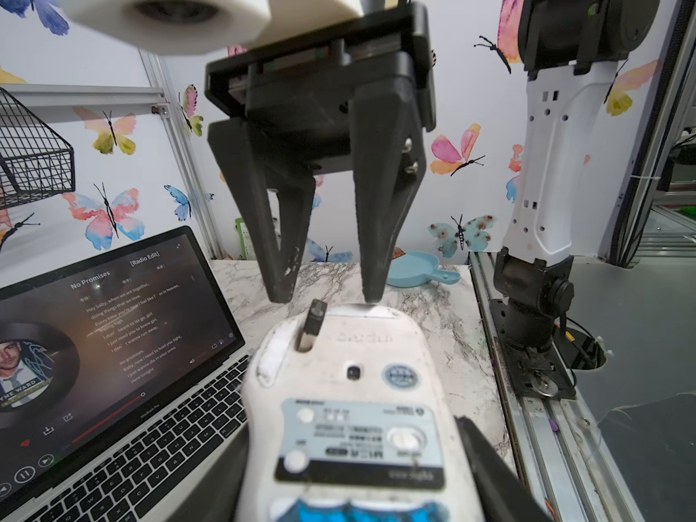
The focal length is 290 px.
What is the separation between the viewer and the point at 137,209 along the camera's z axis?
66.7 cm

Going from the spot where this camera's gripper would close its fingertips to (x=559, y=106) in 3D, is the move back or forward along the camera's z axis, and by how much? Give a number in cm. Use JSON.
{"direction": "forward", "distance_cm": 19.1}

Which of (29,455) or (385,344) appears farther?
(29,455)

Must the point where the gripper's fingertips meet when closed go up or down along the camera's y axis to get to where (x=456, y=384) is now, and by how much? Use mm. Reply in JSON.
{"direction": "down", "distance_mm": 108}

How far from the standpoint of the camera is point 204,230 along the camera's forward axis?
0.85m

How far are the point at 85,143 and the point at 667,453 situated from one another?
3.198 feet

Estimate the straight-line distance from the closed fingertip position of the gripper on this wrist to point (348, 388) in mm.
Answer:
21

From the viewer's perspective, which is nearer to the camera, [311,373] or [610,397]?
[311,373]

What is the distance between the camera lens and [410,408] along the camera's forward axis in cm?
7.9

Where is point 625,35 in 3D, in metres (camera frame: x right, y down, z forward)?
(0.232, -0.176, 0.241)

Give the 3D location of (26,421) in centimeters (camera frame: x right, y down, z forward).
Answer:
(-33.9, 15.8, 31.5)

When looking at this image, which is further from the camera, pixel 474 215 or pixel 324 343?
pixel 474 215

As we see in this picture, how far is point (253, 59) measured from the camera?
0.382 feet

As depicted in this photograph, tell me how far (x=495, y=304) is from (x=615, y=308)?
0.20m

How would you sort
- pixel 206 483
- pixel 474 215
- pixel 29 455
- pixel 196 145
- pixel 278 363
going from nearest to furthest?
pixel 206 483 → pixel 278 363 → pixel 29 455 → pixel 474 215 → pixel 196 145

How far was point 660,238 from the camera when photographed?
0.71m

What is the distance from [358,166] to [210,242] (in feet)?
2.83

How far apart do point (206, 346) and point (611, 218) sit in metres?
0.83

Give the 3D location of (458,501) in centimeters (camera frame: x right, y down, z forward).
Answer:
(2.4, 4.8, 6.1)

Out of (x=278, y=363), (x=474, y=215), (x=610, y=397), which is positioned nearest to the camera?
(x=278, y=363)

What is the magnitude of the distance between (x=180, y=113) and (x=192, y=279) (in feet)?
1.67

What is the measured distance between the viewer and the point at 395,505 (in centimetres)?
6.0

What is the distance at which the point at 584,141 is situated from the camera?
294mm

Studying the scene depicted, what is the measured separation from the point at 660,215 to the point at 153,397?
128.4 centimetres

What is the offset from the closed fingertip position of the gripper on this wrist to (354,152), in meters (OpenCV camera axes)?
(0.000, -0.089, 0.012)

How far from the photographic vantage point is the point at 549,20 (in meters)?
0.27

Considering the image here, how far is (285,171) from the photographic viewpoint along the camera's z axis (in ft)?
0.47
